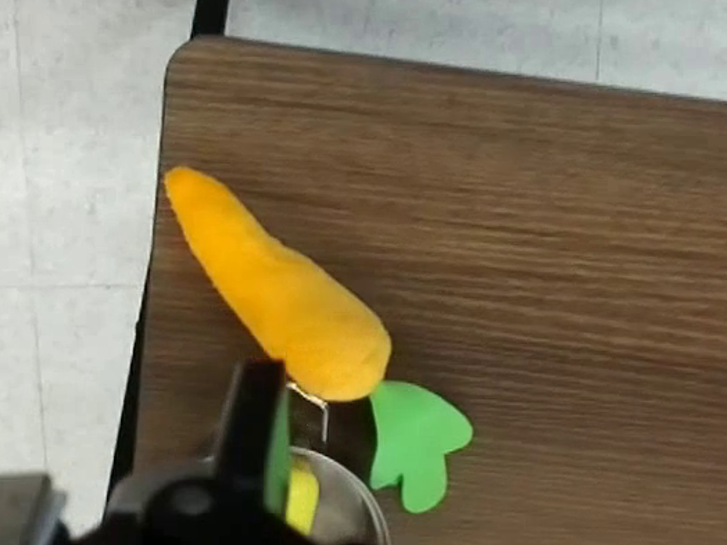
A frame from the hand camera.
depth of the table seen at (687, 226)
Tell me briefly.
Around 41.4 cm.

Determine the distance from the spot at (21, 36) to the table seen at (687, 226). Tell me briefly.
Roughly 81.1 cm.

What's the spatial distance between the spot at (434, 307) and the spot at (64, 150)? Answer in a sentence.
I'd say 74.8 cm.

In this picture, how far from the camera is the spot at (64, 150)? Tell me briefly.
Approximately 106.6 cm.

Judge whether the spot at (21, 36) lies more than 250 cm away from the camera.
no

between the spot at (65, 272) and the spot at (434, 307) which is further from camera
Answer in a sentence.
The spot at (65, 272) is deeper.

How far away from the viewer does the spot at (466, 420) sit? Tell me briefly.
Depth: 42.6 cm.

